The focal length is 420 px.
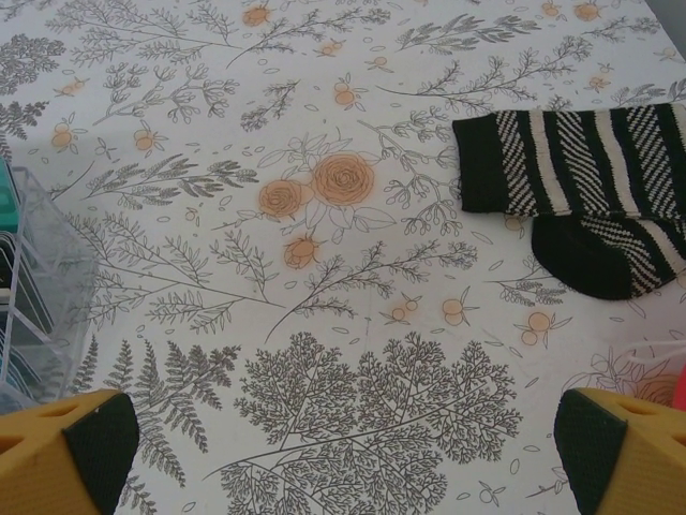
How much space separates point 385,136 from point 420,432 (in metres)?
0.182

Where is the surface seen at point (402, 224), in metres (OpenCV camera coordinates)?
(0.035, -0.019, 0.257)

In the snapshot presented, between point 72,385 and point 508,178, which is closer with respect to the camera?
point 72,385

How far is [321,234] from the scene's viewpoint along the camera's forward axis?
0.255 meters

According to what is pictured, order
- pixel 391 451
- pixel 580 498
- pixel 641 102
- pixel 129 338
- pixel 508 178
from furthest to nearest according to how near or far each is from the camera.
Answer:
1. pixel 641 102
2. pixel 508 178
3. pixel 129 338
4. pixel 391 451
5. pixel 580 498

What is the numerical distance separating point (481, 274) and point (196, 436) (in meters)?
0.177

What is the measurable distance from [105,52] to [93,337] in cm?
21.9

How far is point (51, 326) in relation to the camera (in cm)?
21.5

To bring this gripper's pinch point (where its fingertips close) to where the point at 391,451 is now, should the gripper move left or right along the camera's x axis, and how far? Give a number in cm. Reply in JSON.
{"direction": "right", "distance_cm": 2.3}

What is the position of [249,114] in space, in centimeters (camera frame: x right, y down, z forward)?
(-6.6, -9.8, 29.1)

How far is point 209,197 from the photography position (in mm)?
266

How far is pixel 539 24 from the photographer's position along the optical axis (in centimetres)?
31.8

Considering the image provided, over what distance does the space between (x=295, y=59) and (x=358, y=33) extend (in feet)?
0.174

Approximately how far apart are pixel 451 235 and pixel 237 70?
0.195 m

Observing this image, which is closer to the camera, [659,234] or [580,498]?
[580,498]

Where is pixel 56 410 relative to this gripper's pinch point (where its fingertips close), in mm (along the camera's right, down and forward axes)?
(-56, -5, -13)

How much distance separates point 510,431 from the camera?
212 mm

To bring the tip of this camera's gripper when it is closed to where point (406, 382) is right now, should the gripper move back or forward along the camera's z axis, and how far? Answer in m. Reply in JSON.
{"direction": "forward", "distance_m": 0.129}

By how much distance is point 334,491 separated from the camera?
0.204 metres

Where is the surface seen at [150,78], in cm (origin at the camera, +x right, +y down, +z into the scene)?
(-14.1, -12.9, 30.5)

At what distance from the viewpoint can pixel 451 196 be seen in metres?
0.263

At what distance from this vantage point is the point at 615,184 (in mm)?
252

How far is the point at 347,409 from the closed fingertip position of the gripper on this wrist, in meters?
0.132

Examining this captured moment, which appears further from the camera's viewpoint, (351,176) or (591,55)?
(591,55)

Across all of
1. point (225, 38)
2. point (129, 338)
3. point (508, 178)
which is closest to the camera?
point (129, 338)

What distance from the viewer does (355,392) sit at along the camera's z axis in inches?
8.70

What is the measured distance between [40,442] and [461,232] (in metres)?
0.226
